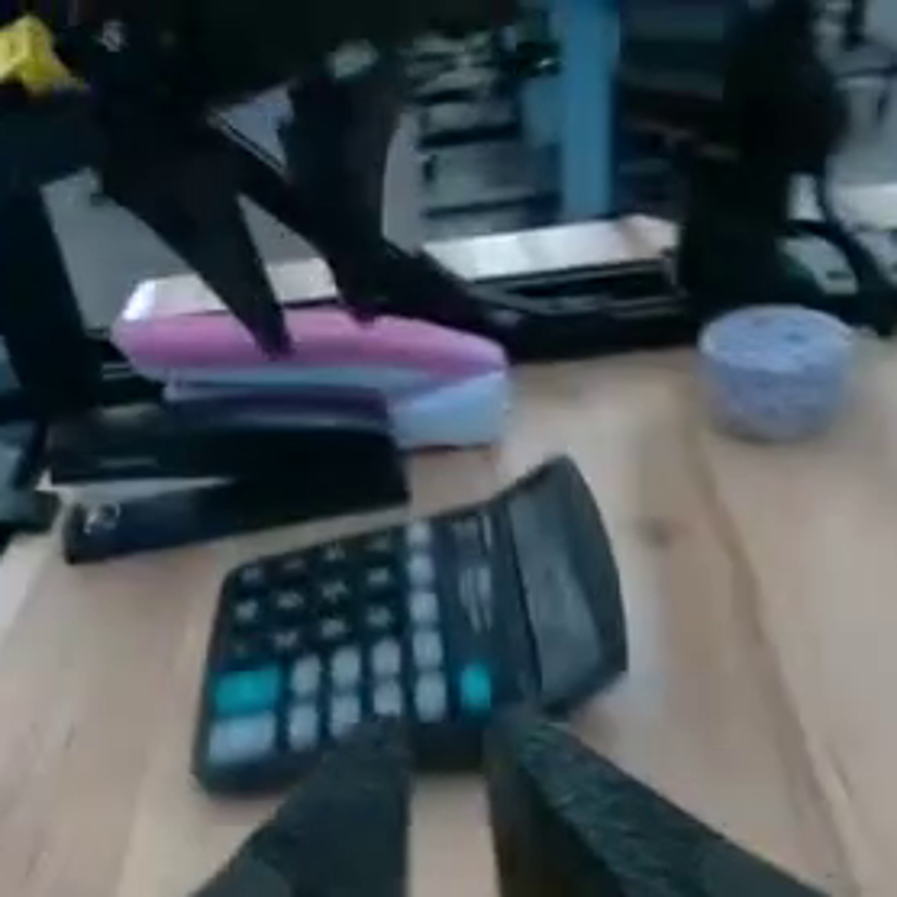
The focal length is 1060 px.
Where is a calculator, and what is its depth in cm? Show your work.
Position in the image: (437, 617)
Edges: (201, 717), (614, 578)
Size in the image = sqrt((614 - 201)^2 + (717 - 578)^2) = 436 px
Physical size: about 14.3 cm
Depth = focal length * physical size / size in the image = 1060 * 14.3 / 436 = 34.8 cm
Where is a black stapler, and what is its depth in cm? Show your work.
Position in the image: (208, 469)
Edges: (82, 489), (393, 431)
Size in the image = sqrt((393 - 82)^2 + (489 - 431)^2) = 316 px
Physical size: about 14.4 cm
Depth = focal length * physical size / size in the image = 1060 * 14.4 / 316 = 48.3 cm
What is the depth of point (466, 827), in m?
0.323
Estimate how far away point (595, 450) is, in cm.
47.8
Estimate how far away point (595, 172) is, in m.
2.174
